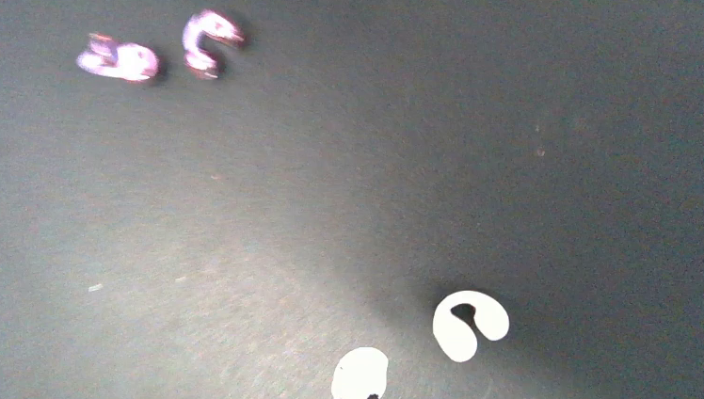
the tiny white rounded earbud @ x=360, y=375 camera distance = 11.4cm
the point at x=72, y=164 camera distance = 18.8cm
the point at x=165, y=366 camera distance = 17.7cm
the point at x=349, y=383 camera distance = 11.2cm
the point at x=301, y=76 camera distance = 17.7cm
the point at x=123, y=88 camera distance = 18.6cm
